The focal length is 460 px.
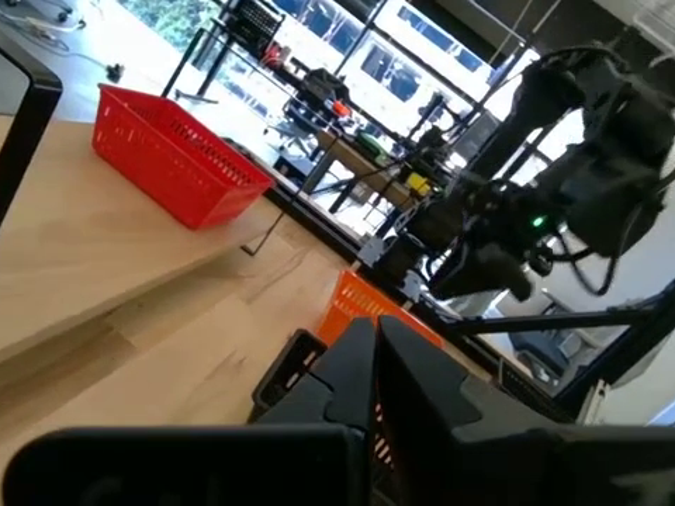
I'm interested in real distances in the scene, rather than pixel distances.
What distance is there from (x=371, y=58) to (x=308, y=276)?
10.031 ft

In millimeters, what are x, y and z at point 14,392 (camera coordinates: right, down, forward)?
(-176, 76, 242)

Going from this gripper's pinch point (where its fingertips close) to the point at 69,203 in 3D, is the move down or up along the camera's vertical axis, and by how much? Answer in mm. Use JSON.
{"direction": "up", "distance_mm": 57}

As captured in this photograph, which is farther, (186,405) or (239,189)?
(239,189)

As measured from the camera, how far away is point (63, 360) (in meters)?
0.277

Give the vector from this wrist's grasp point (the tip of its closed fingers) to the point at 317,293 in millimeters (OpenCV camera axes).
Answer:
(-35, 32, 482)

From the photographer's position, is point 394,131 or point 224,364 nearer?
point 224,364

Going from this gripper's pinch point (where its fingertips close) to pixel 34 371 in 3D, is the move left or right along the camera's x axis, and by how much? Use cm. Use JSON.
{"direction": "left", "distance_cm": 18.5}

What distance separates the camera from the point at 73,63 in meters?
2.862

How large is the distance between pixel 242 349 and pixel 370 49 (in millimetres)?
3290

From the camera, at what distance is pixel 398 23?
3299 millimetres

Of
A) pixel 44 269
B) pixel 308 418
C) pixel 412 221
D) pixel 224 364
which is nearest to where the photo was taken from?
pixel 308 418

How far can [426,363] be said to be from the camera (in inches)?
3.09

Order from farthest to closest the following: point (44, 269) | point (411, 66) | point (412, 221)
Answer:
1. point (411, 66)
2. point (412, 221)
3. point (44, 269)

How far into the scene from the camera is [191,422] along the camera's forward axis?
300 millimetres

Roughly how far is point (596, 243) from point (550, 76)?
13.10 inches

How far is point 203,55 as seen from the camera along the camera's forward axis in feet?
11.173

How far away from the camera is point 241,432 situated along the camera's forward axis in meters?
0.036

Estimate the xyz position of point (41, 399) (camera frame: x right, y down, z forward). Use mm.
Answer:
(-165, 82, 248)

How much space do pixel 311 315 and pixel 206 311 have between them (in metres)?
0.149

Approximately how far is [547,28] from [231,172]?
3841mm

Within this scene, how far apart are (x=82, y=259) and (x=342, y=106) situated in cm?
317.6

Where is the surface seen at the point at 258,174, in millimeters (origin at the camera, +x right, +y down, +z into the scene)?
(-86, -84, 494)

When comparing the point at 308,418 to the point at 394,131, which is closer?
the point at 308,418

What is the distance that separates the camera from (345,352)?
0.276ft

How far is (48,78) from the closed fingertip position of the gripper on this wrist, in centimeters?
11.9

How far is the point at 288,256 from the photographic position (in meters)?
0.628
